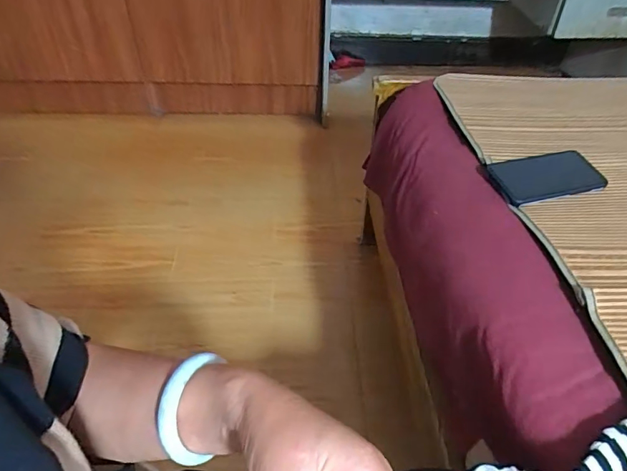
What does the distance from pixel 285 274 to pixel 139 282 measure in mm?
335

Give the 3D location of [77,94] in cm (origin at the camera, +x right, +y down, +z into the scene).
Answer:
(-83.0, -49.8, 163.7)

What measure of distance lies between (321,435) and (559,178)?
491 millimetres

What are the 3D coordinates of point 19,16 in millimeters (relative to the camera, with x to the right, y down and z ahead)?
(-978, -729, 1558)

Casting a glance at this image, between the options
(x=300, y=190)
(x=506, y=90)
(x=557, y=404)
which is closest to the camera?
(x=557, y=404)

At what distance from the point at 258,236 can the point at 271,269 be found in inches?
5.08

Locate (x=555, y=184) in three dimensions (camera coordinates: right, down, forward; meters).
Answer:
(0.317, -0.067, 0.570)

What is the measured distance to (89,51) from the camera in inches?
66.57

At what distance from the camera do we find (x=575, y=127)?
686 millimetres

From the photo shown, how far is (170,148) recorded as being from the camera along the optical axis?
1516 mm

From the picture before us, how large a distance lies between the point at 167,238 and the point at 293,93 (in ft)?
2.415

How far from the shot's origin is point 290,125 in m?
1.609

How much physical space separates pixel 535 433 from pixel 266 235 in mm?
887

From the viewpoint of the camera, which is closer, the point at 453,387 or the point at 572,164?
the point at 453,387

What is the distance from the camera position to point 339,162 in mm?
1356

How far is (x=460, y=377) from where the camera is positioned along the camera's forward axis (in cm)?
51.5

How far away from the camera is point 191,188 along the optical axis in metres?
1.330

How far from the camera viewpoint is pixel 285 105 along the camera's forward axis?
162.3 centimetres

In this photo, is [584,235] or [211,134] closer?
[584,235]

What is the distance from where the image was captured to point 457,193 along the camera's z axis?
60.3 cm

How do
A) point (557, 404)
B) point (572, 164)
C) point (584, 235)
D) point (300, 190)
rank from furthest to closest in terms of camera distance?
point (300, 190) → point (572, 164) → point (584, 235) → point (557, 404)

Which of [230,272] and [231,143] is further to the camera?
[231,143]

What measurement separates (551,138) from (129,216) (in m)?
1.045
